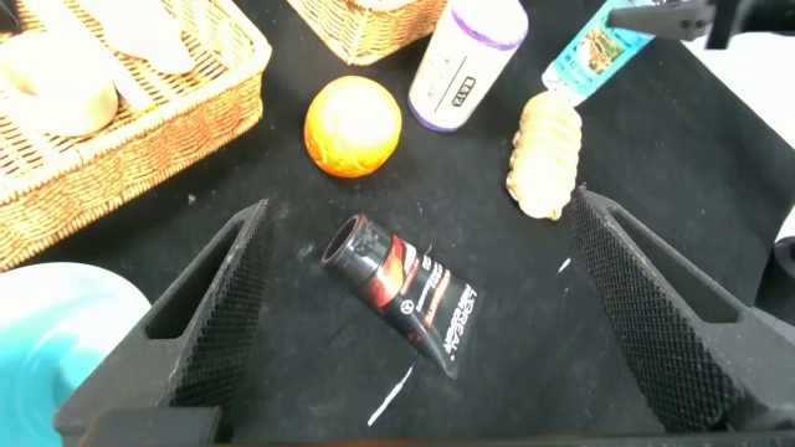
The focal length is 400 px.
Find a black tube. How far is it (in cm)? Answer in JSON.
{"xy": [404, 294], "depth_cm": 27.3}
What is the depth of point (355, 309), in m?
0.292
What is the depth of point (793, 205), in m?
0.544
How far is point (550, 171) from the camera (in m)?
0.366
